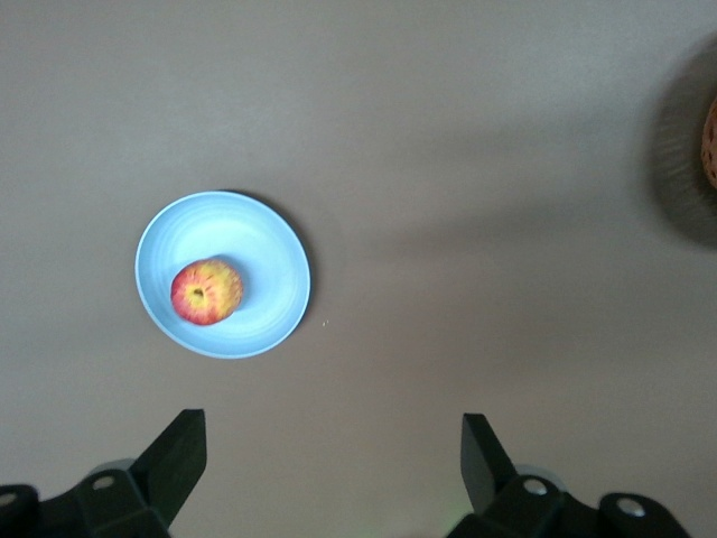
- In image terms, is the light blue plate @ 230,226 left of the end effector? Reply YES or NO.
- YES
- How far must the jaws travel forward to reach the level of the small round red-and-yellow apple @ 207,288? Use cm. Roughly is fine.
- 29 centimeters.
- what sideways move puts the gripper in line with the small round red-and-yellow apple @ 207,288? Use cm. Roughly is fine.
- For the small round red-and-yellow apple @ 207,288: 15 centimeters left.
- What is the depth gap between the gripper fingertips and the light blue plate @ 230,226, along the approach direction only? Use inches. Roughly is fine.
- 13 inches along the approach axis.
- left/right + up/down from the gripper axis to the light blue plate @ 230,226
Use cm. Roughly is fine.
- In the gripper's frame, pointing the fingers straight at the light blue plate @ 230,226 calls for a shift of 14 centimeters left and 9 centimeters up.
